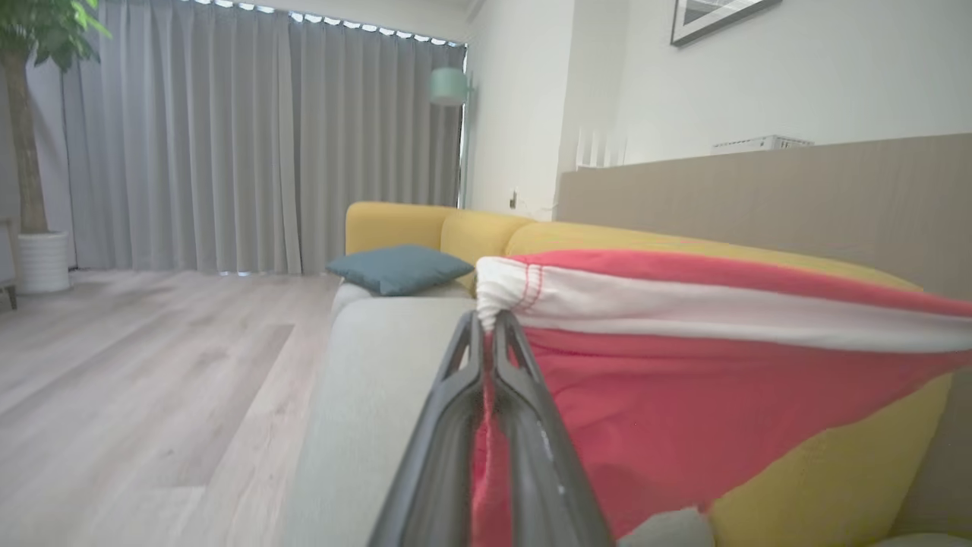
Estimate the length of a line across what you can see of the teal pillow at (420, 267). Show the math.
Real size ≈ 49.2 cm
Edge pixels: (346, 279), (462, 261)
Apparent size = √((462 - 346)² + (279 - 261)²) = 117 px
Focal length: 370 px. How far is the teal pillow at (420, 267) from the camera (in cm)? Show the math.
Distance = focal length × real size / apparent size = 370 × 49.2 / 117 = 155.6 cm
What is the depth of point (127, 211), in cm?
279.9
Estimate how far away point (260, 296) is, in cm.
248.5
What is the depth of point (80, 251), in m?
2.736
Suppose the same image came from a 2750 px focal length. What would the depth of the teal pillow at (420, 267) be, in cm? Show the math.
Distance = focal length × real size / apparent size = 2750 × 49.2 / 117 = 1156.4 cm
